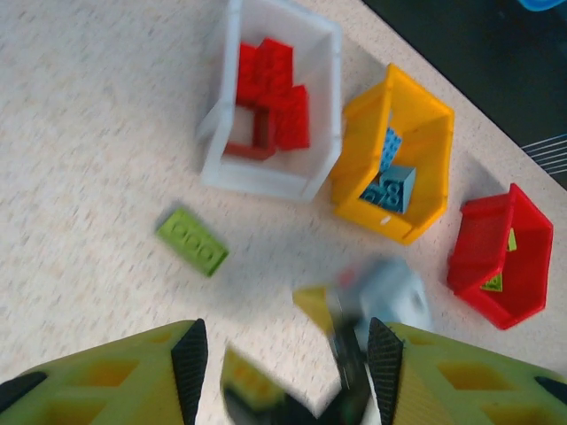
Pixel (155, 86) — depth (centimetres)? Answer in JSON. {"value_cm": 32.9}
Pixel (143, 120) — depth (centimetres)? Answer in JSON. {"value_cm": 31.8}
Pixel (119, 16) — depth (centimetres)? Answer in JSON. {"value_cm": 32.1}
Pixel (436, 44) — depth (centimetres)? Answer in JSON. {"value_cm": 53.3}
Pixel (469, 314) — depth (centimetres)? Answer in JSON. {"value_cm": 52.0}
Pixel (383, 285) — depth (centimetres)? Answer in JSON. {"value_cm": 15.6}
